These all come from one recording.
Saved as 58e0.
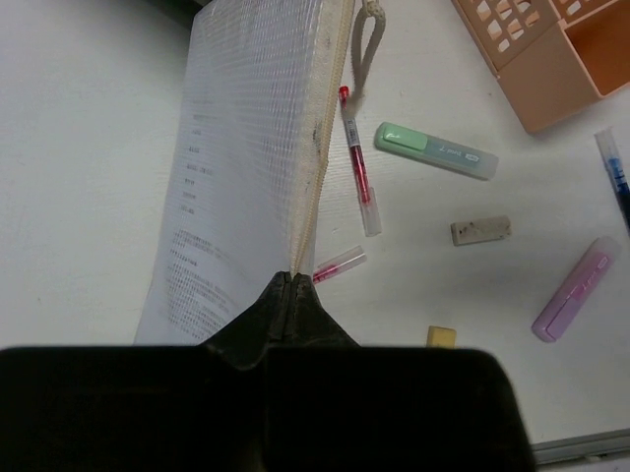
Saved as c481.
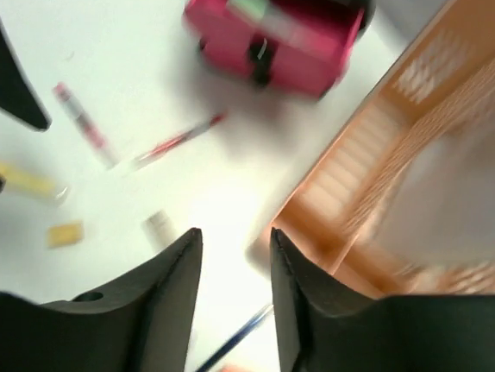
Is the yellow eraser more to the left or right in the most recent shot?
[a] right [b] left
b
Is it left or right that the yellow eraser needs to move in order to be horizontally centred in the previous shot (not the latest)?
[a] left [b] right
a
